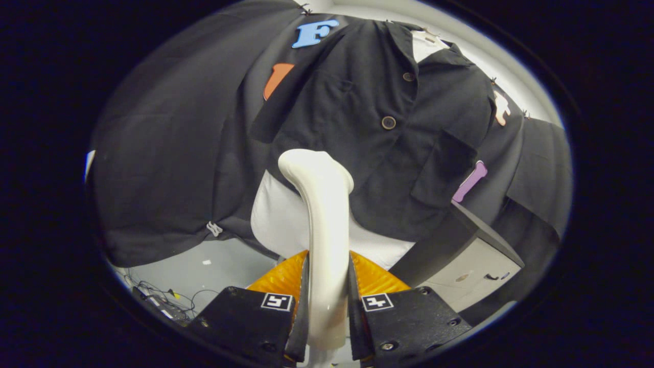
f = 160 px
Which is farther from the spot the photo was taken from, pixel (354, 238) or the white garment steamer seen at (323, 225)? Not visible? Then just say "unknown". Answer: pixel (354, 238)
Estimate, in the real 3D scene, the distance from the black shirt seen at (378, 133) to pixel (240, 254). Not visible? Then just say "unknown". Answer: approximately 1450 mm
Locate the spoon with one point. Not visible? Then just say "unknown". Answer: unknown
Check: pixel (264, 99) nearer than 500 mm to camera? Return a boolean. Answer: false
